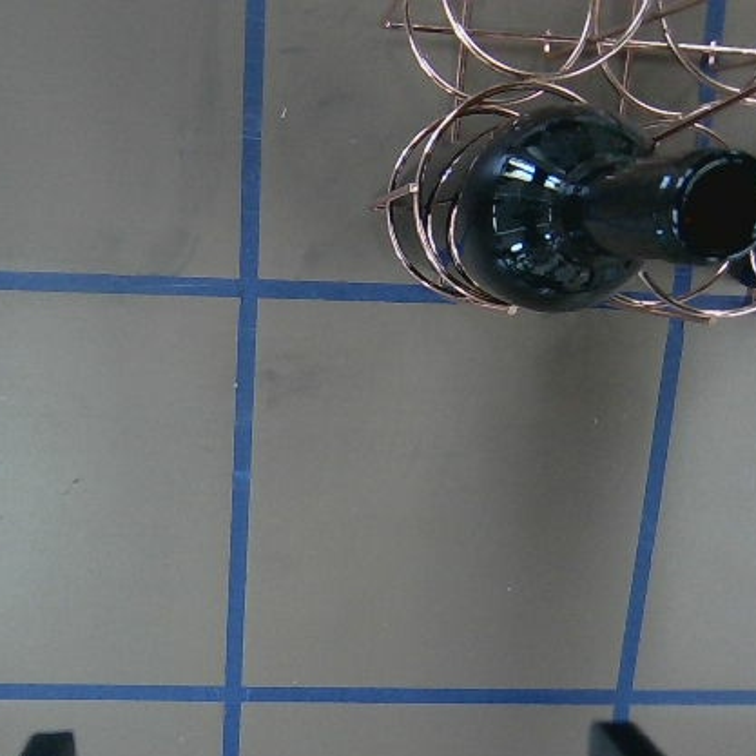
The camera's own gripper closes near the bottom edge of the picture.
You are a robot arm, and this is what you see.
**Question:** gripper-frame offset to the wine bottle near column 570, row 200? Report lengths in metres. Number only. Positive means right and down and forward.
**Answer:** (0.084, -0.123, 0.116)

